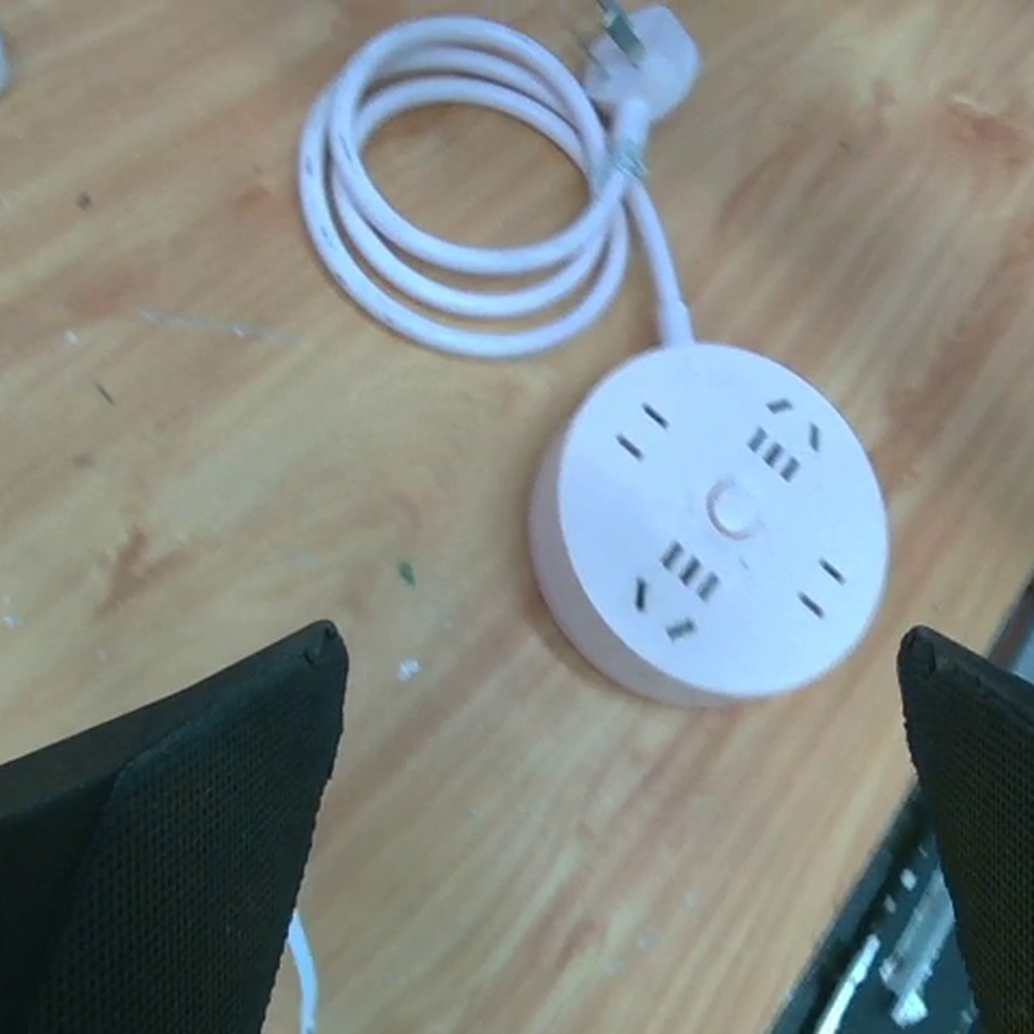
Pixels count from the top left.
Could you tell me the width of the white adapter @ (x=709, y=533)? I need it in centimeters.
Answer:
10.3 centimeters
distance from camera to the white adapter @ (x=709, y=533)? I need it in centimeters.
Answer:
25.0 centimeters
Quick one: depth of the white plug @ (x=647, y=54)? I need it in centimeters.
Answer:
28.7 centimeters
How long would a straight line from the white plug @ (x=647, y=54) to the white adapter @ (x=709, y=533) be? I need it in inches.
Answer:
6.0 inches
